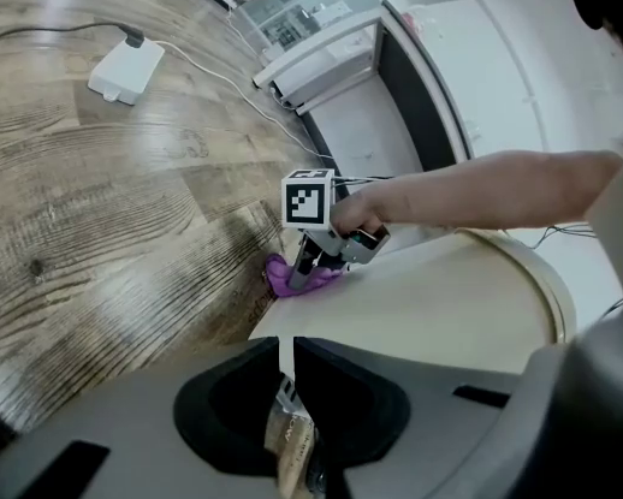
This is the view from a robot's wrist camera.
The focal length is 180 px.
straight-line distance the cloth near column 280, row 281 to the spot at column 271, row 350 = 24.6 cm
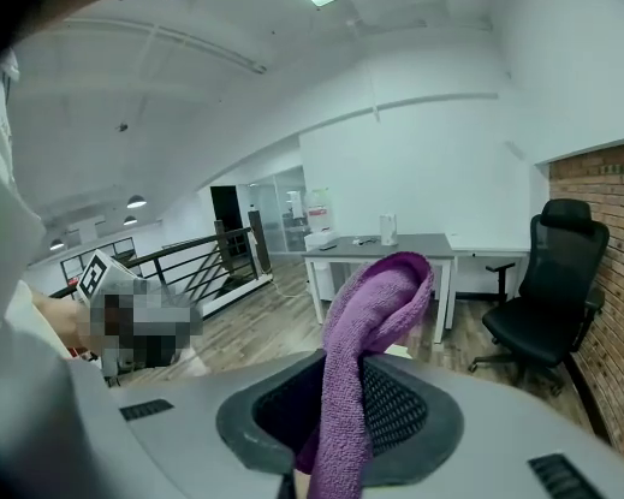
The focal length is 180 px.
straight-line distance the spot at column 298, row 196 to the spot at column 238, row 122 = 176.1 cm
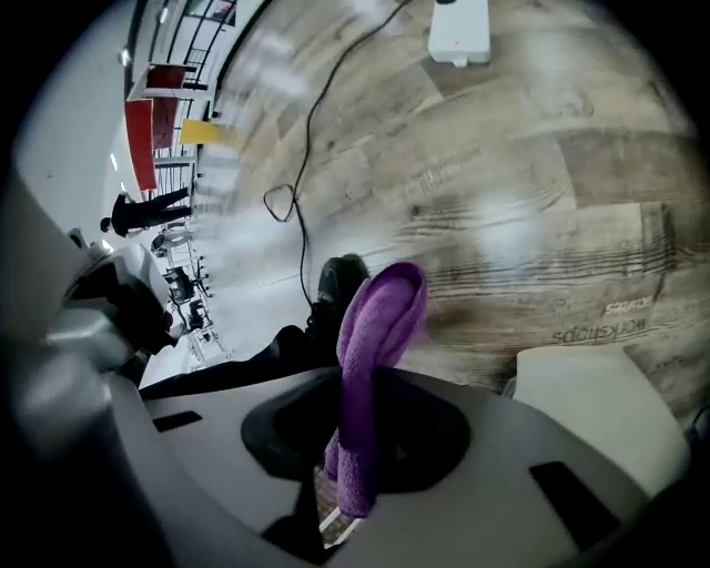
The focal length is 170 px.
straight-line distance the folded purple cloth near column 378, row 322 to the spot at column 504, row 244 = 21.0 cm
